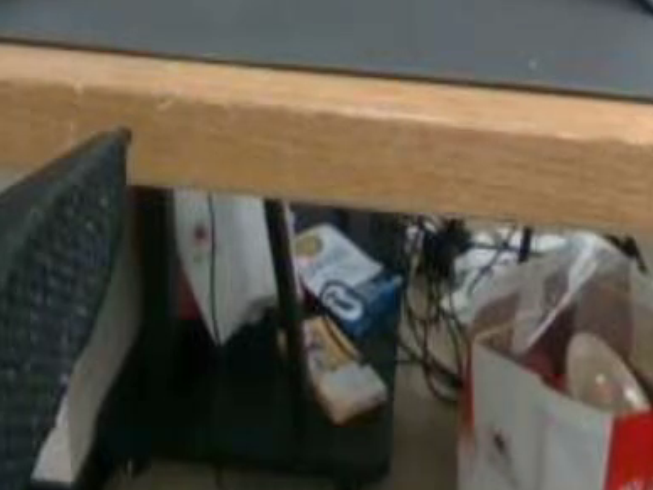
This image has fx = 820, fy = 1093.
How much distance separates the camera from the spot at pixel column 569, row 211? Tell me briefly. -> Maybe 0.23 metres.
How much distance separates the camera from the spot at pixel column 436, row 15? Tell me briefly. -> Maybe 0.29 metres.
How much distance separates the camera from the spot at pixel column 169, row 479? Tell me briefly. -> Maybe 1.29 metres.
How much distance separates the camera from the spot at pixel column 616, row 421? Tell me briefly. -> Maybe 0.90 metres.
